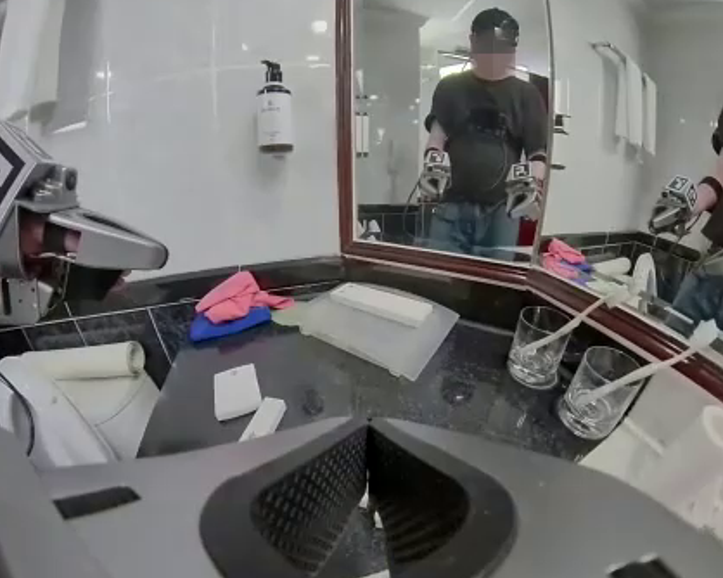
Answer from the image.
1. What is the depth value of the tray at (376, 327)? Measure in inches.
The camera is 16.4 in from the tray at (376, 327).
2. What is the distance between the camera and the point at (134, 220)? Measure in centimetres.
The point at (134, 220) sits about 43.7 cm away.
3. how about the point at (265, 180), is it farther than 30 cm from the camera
yes
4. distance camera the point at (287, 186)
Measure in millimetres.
Estimated at 503 mm.
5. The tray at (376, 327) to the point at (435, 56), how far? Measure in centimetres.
Around 47.8 cm.
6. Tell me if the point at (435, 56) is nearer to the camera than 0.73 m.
yes
